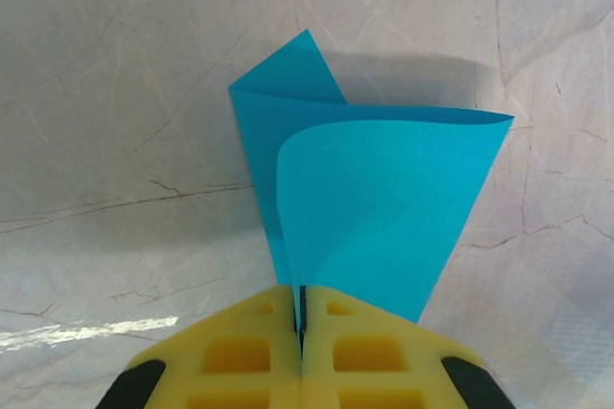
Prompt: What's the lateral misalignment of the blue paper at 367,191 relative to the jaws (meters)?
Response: Right by 0.018 m.

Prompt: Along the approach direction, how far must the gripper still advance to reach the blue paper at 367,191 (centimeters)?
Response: 3.2 cm.

